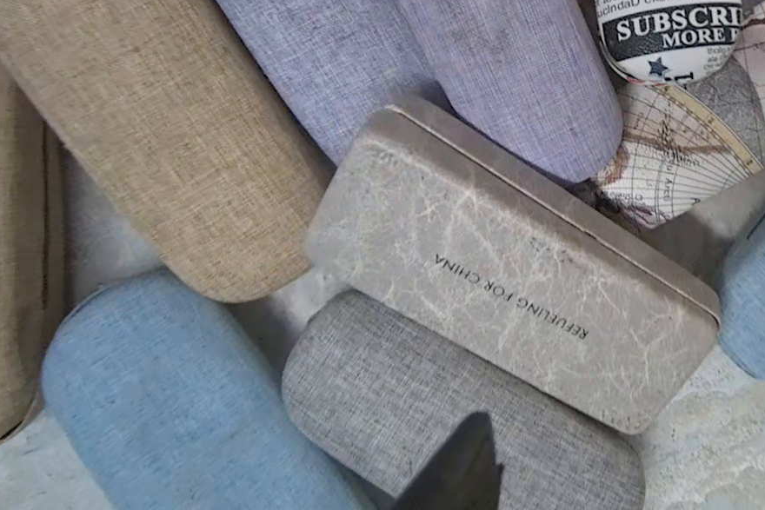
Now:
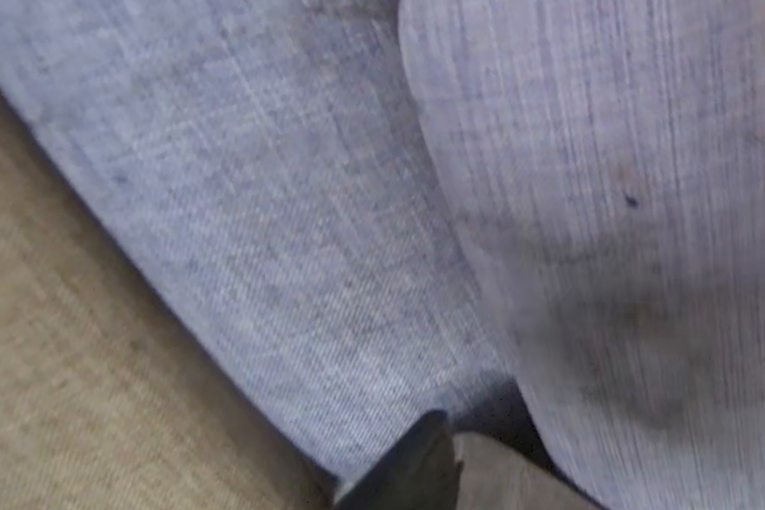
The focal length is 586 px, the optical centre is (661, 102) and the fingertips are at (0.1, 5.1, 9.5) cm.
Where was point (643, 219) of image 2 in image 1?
out of view
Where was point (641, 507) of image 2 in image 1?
[513, 132]
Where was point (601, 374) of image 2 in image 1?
[458, 18]
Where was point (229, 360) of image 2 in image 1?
[272, 66]
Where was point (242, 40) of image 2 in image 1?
out of view
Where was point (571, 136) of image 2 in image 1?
out of view
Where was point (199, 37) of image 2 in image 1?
out of view
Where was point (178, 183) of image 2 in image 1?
out of view
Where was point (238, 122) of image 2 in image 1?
out of view
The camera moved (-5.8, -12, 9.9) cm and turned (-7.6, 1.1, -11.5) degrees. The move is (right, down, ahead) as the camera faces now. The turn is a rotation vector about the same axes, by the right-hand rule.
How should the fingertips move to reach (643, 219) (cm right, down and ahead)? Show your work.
In image 1: out of view, so can't triangulate
Depth by eye: about 9.5 cm
Right of the camera = (x - centre x) * depth / focal length = (643 - 661) * 9.5 / 586 = -0.3 cm
Down from the camera = (y - centre y) * depth / focal length = (219 - 102) * 9.5 / 586 = 1.9 cm
Offset = (right, down, depth) - fingertips = (-0.3, 1.9, 9.5) - (0.1, 5.1, 9.5) = (-0.4, -3.2, 0.0) cm
If I closed now, would that point be between the fingertips? no
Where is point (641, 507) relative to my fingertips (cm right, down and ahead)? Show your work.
In image 1: (513, 132)
Lens distortion: small
Corrected for the turn = (513, 132) rotated by (7.6, -1.1, 11.5) degrees = (505, 23)
Parallax in y = 23 - 507 = -484 px
Pixels from centre = 23 - 102 = -79 px
Depth = (focal length * move down - pixels from centre * move ahead) / parallax = (586 * (-12) - (-79) * 9.9) / (-484) = (-7032 - (-782.1)) / (-484) = -6249.9 / (-484) = 12.9 cm
Right of the camera: about -0.4 cm
Down from the camera: about 8.3 cm
Offset = (right, down, depth) - fingertips = (-0.4, 8.3, 12.9) - (0.1, 5.1, 9.5) = (-0.5, 3.2, 3.4) cm
If I closed now, would that point be between the fingertips? no
